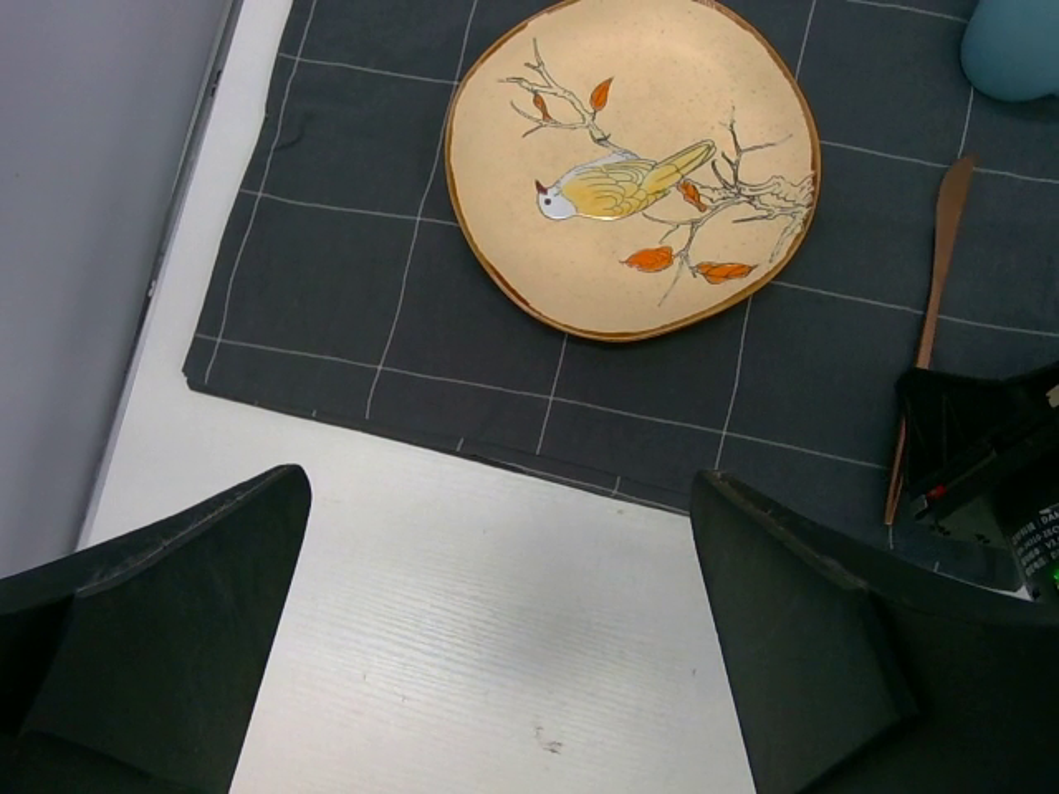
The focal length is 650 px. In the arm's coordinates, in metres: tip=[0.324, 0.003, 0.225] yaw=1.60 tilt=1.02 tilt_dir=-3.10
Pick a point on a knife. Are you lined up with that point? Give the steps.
Knife: pixel (932, 305)
Where the gripper would land if lowered straight down: (524, 491)
Offset right in the image ≈ 0.224 m
Offset up in the image ≈ 0.101 m
Image right, in the arm's axes = (cos(yaw), sin(yaw)) = (cos(1.60), sin(1.60)) = (-0.029, 1.000)
Image up, in the arm's axes = (-sin(yaw), cos(yaw)) = (-1.000, -0.029)
Move = offset right × image right + offset up × image up = 0.224 × (-0.029, 1.000) + 0.101 × (-1.000, -0.029) = (-0.107, 0.221) m
Target = tip + move = (0.324, 0.003) + (-0.107, 0.221) = (0.217, 0.224) m
Length of the move = √((-0.107)² + 0.221²) = 0.246 m
Lined up (within 0.02 m)? 0.246 ≥ 0.02, so no
